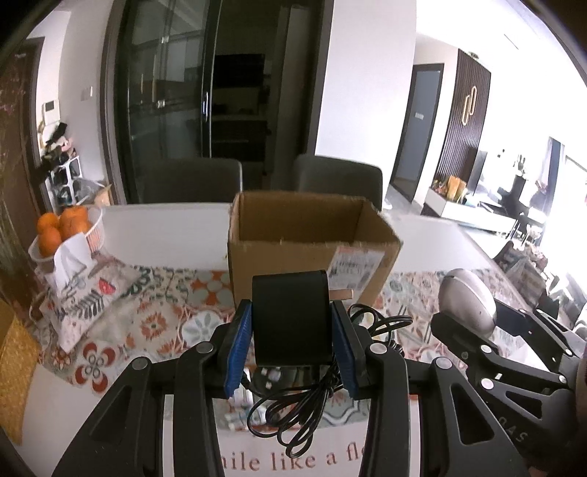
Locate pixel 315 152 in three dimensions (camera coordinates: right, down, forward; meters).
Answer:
(0.162, -0.645, 1.404)

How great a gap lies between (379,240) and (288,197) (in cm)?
17.3

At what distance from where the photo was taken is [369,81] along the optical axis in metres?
1.101

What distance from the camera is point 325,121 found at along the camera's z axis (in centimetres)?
127.2

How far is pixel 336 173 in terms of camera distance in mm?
843

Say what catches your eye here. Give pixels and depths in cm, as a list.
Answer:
- tabletop [176,226]: 55.0 cm
- black power adapter [291,319]: 11.5 cm

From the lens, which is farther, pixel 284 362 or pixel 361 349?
pixel 284 362

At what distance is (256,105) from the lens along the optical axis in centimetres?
271.4

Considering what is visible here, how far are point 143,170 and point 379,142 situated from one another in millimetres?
1801

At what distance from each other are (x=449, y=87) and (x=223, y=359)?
323.8cm

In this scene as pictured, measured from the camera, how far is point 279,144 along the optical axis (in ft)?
5.094

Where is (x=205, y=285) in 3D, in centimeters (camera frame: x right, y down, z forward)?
(-16.2, 6.8, 40.3)

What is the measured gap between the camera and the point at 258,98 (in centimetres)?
265.5

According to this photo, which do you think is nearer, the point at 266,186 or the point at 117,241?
the point at 117,241

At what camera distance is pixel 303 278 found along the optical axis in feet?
0.409

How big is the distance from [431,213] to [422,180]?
0.521 metres

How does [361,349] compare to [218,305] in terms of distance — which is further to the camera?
[218,305]

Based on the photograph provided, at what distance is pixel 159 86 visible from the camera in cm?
106.0
